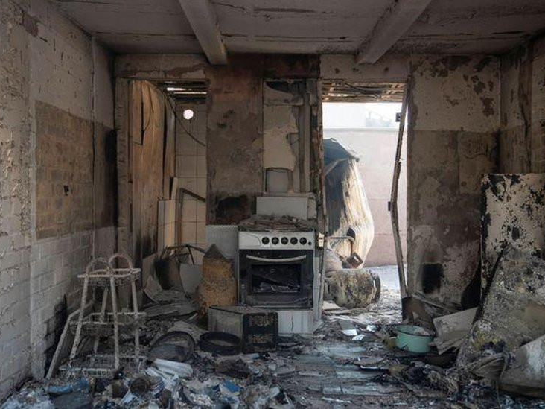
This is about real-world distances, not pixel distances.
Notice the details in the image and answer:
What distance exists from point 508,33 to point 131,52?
3.87m

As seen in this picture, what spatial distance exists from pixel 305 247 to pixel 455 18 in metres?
2.47

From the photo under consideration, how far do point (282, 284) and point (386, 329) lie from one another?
121 centimetres

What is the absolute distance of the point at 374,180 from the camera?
12.6 metres

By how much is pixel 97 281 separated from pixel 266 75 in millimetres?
2937

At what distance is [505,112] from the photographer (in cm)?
576

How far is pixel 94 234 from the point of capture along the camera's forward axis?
529 cm

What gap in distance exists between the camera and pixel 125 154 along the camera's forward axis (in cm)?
603

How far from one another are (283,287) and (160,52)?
9.46ft

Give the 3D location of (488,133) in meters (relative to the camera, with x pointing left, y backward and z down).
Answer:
(-2.37, -5.93, -0.78)

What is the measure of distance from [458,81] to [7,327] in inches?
196

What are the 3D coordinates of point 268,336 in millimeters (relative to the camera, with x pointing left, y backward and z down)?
(38, -4914, 1206)

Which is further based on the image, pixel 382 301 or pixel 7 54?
pixel 382 301

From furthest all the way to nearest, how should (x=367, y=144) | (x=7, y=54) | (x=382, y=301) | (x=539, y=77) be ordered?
1. (x=367, y=144)
2. (x=382, y=301)
3. (x=539, y=77)
4. (x=7, y=54)

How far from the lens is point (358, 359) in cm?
478

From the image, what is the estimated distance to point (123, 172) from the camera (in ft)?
19.7

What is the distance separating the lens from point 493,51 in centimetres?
577

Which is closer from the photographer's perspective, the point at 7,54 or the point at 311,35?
the point at 7,54

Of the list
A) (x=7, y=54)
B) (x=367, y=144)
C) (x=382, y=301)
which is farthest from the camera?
(x=367, y=144)

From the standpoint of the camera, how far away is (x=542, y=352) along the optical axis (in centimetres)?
377

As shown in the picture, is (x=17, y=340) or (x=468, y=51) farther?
(x=468, y=51)

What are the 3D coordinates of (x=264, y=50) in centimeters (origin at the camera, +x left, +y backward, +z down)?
(8, -575, -165)

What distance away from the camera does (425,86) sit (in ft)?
19.5
